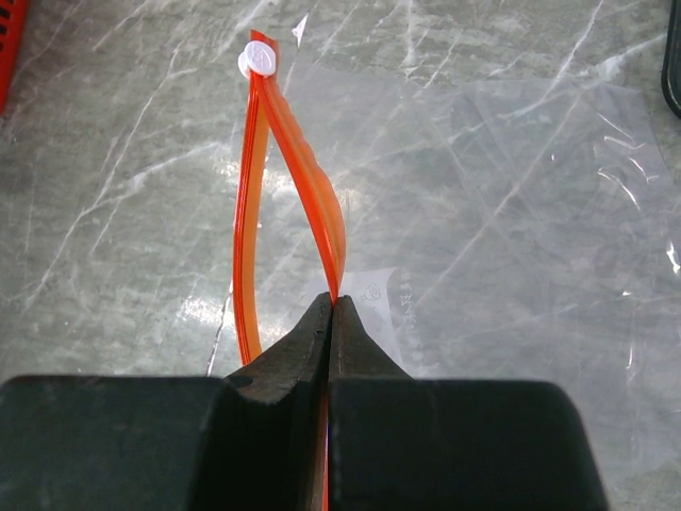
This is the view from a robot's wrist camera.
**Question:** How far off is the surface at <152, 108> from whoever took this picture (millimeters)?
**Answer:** About 364 millimeters.

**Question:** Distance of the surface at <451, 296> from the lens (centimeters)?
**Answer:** About 31.1 centimeters.

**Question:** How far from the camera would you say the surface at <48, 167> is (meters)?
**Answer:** About 0.386 meters.

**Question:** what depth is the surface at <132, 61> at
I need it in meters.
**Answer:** About 0.369 meters.

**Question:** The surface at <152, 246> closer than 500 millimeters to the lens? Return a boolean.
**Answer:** True

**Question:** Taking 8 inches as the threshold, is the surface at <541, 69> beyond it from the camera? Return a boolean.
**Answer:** True

